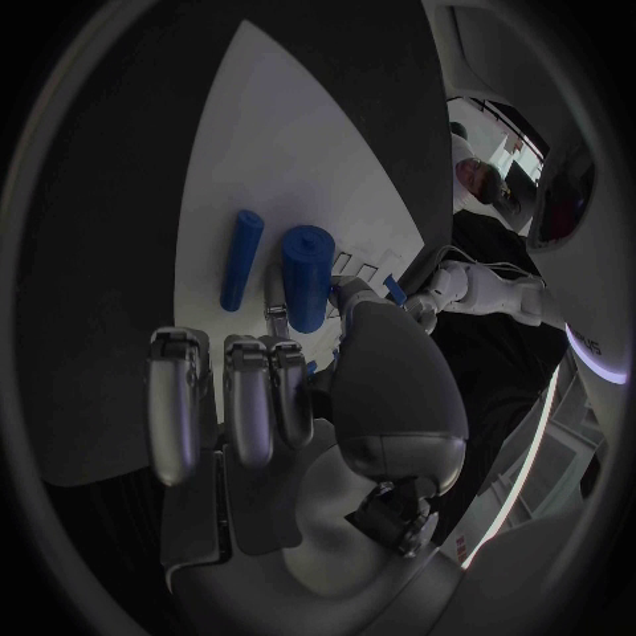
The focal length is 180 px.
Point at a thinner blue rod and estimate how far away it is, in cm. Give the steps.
Location: (240, 259)
Endpoints: (224, 308), (253, 212)
Apparent span = sqrt((253 - 224)**2 + (308 - 212)**2) = 100 px
Real span ~ 5.1 cm
Distance from the camera = focal length * real span / apparent span = 180 * 5.1 / 100 = 9.2 cm
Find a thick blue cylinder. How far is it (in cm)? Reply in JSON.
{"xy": [306, 274], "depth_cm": 10.3}
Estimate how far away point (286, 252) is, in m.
0.099
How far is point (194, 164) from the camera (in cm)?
5.6
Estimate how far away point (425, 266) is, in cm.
46.6
